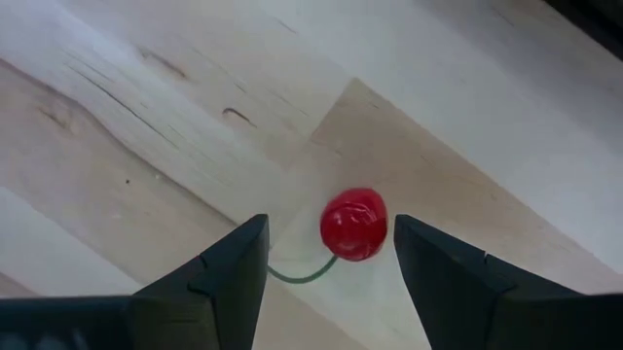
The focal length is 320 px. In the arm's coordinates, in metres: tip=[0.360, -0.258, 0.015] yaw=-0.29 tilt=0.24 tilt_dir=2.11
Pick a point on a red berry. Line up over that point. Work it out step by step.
Red berry: pixel (352, 224)
Spot straight below the gripper: (341, 227)
Offset right in the picture ~ 0.004 m
Offset up in the picture ~ 0.002 m
Picture right, in the arm's axes = (cos(yaw), sin(yaw)) = (cos(-0.29), sin(-0.29)) = (0.958, -0.286)
Picture up, in the arm's axes = (-sin(yaw), cos(yaw)) = (0.286, 0.958)
Move = offset right * picture right + offset up * picture up = 0.004 * (0.958, -0.286) + 0.002 * (0.286, 0.958) = (0.004, 0.001) m
Target = tip + move = (0.360, -0.258) + (0.004, 0.001) = (0.364, -0.257) m
Distance to move = sqrt(0.004**2 + 0.001**2) = 0.004 m
Lined up already (within 0.02 m)? 0.004 < 0.02, so yes
